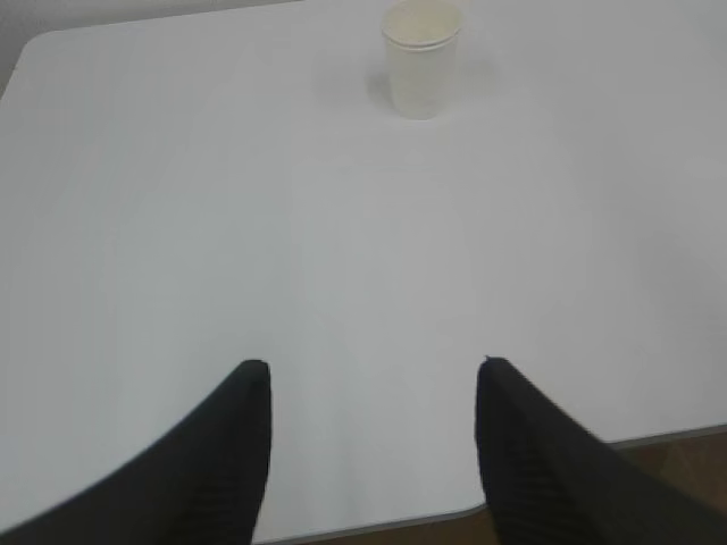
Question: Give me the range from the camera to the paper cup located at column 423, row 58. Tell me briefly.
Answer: Close to 0.468 metres.

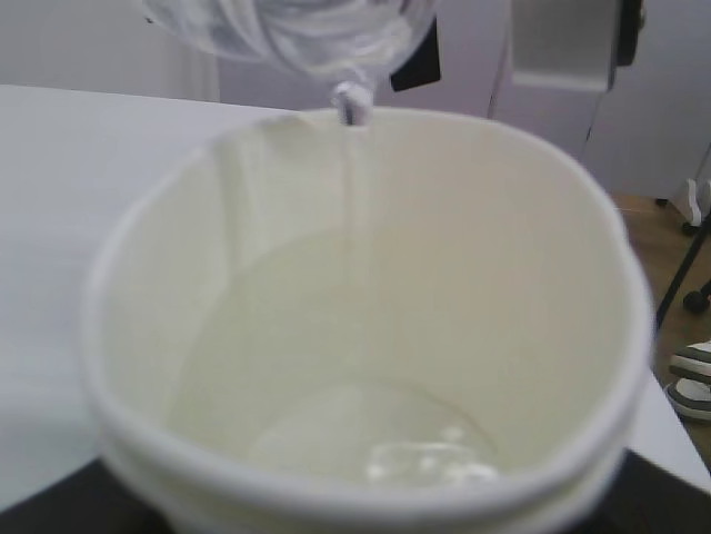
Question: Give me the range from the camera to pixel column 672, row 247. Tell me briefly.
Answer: Close to 1.684 metres.

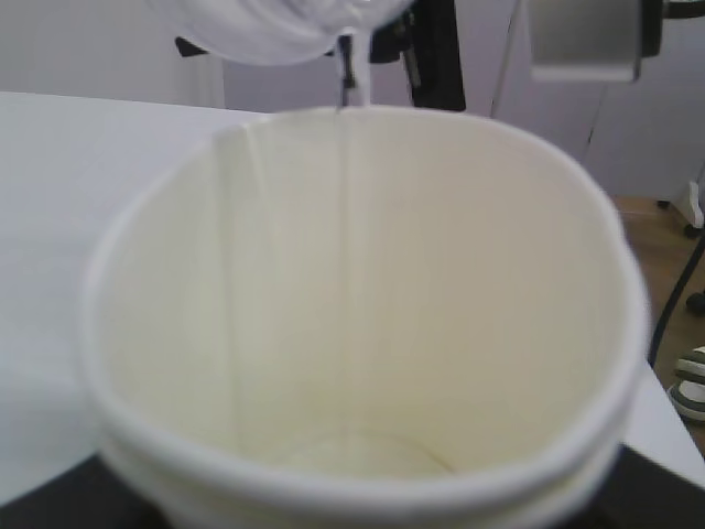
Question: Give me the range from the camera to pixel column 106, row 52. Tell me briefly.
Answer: Close to 0.876 metres.

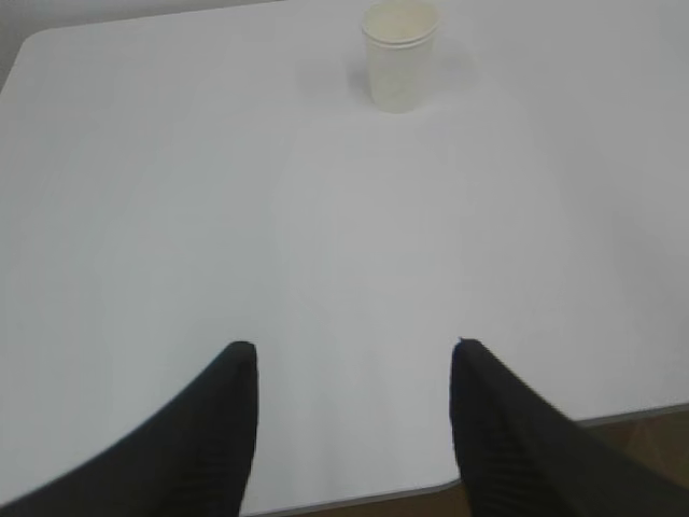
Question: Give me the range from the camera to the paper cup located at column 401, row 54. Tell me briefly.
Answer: Close to 0.464 metres.

